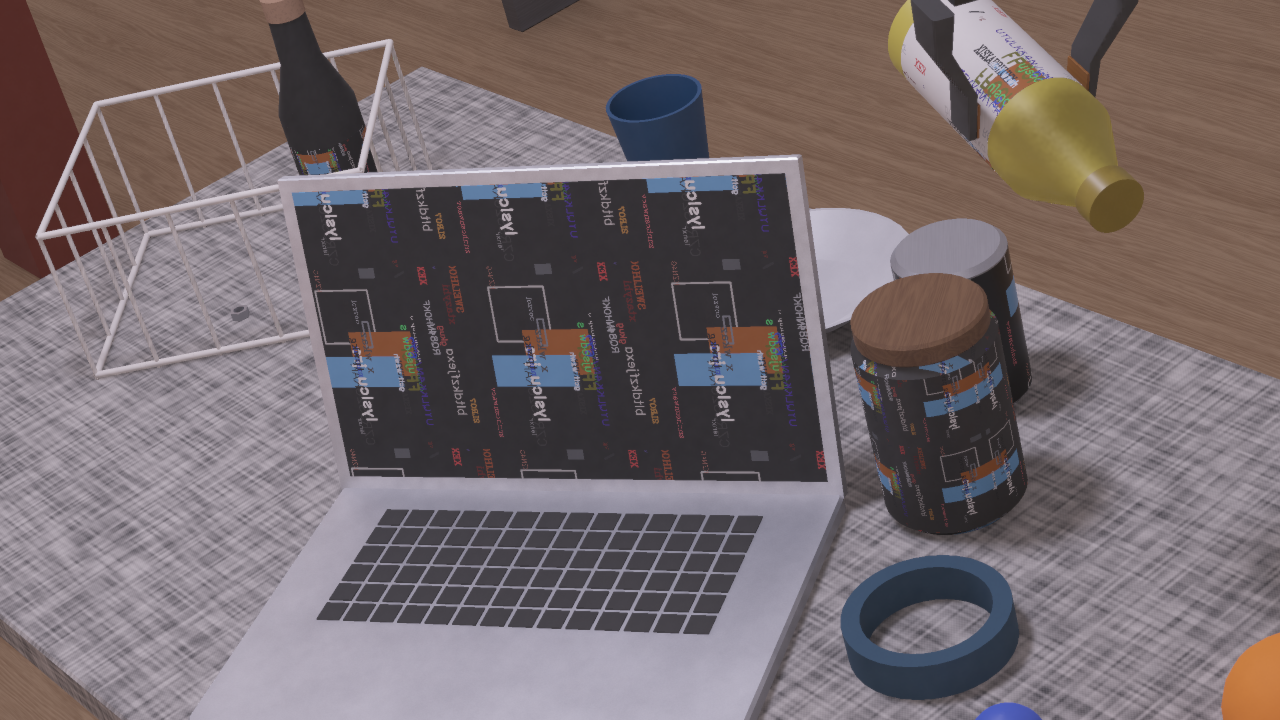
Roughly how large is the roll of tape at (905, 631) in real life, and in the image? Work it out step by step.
Real size: about 9.6 cm
Opposite edges: (845, 644), (1014, 610)
Apparent size = sqrt((1014 - 845)^2 + (644 - 610)^2) = 172 px
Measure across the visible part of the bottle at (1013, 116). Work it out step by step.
Real size: about 5.8 cm
Opposite edges: (978, 152), (1062, 68)
Apparent size = sqrt((1062 - 978)^2 + (152 - 68)^2) = 119 px
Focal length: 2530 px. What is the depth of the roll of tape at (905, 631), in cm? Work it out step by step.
Distance from the camera = focal length * real size / apparent size = 2530 * 9.6 / 172 = 141.2 cm
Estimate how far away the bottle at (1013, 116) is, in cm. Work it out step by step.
Distance from the camera = focal length * real size / apparent size = 2530 * 5.8 / 119 = 123.3 cm
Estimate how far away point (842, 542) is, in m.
1.537
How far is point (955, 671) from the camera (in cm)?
138.9
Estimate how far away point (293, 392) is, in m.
1.842
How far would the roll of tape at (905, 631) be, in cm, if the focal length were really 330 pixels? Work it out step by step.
Distance from the camera = focal length * real size / apparent size = 330 * 9.6 / 172 = 18.4 cm
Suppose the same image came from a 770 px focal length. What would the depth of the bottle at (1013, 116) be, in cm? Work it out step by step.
Distance from the camera = focal length * real size / apparent size = 770 * 5.8 / 119 = 37.5 cm
